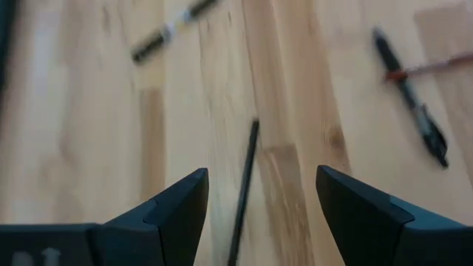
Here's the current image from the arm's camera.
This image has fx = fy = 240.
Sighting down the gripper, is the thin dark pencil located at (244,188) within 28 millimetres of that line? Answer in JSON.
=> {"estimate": false}
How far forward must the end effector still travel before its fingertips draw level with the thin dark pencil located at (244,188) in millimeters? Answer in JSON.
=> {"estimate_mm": 98}
